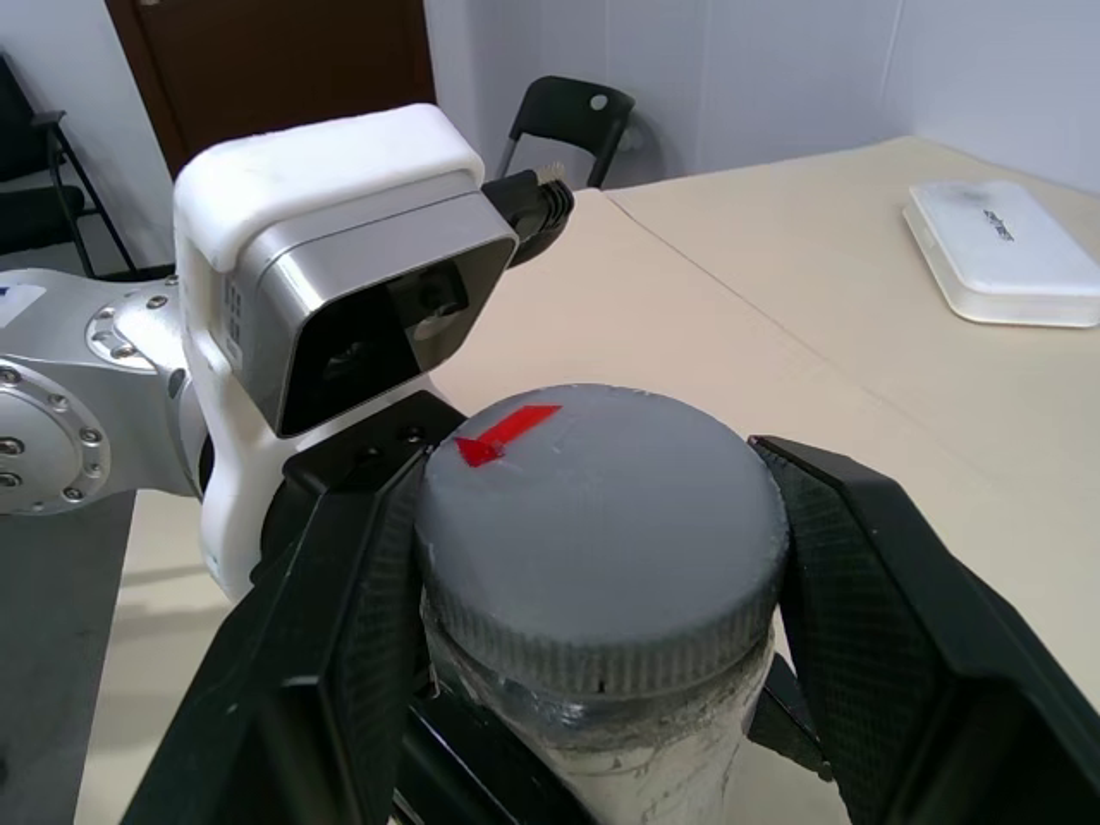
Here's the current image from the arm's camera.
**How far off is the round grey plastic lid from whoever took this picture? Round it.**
~8 centimetres

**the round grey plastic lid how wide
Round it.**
~4 centimetres

